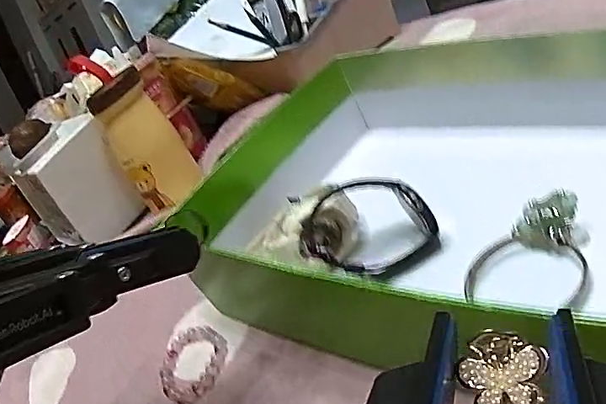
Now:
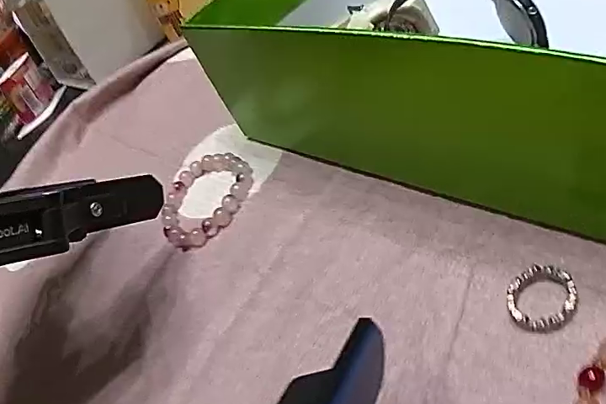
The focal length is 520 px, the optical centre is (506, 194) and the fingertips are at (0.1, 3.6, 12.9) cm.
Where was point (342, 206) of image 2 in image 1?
[293, 373]
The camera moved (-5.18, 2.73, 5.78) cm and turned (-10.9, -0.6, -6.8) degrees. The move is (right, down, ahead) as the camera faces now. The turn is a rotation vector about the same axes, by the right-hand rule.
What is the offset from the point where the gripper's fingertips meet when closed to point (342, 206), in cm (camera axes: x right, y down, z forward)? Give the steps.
In image 1: (293, 373)
Lens distortion: too large to triangulate
Depth ≈ 20.2 cm
Right of the camera ≈ -6.6 cm
Down from the camera ≈ 0.5 cm
Offset = (right, down, depth) - fingertips = (-6.6, 0.5, 20.2) - (0.1, 3.6, 12.9) = (-6.7, -3.1, 7.3) cm
Between the fingers? no
